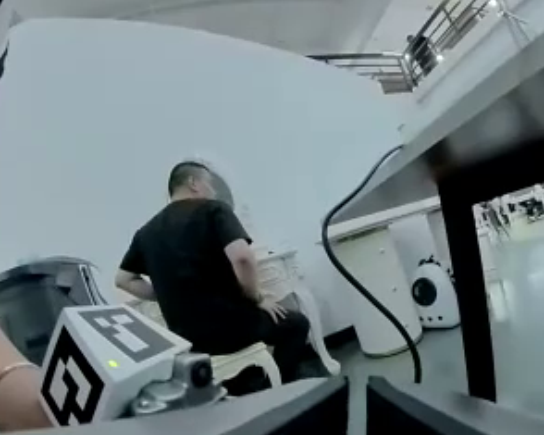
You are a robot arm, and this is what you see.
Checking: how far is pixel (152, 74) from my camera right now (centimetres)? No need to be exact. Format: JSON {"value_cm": 217}
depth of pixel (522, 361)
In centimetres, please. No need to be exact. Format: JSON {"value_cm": 72}
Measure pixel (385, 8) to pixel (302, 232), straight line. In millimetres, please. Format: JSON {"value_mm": 5095}
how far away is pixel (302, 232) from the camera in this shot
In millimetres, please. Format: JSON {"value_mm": 2022}
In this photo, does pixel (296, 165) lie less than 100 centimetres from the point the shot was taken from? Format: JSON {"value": false}
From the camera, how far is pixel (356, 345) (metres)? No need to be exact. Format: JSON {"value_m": 1.74}
